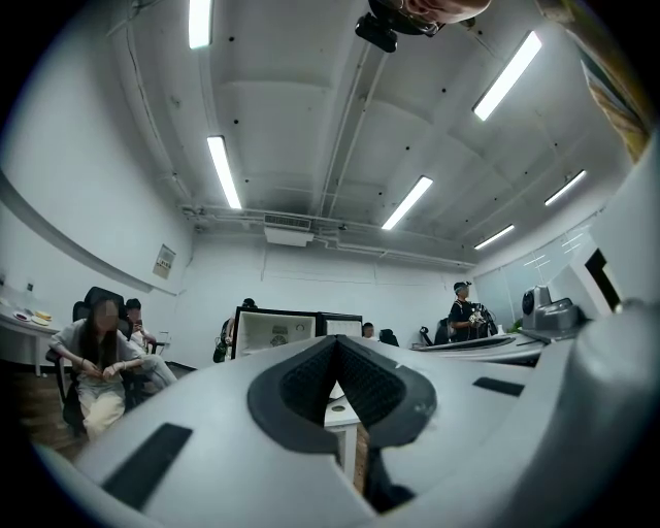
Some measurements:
The distance between the lens and the fridge seen at column 276, row 333 is 0.83 m.
Relative to the camera, point column 273, row 202 sits at a depth of 2.93 m.
In camera coordinates, point column 410, row 165 has a depth of 2.23 m.
Going straight from point column 364, row 188 to the fridge seen at column 276, row 333 covers 2.82 m.
The vector from point column 407, row 165 to point column 215, row 208 has a length of 3.65 m.
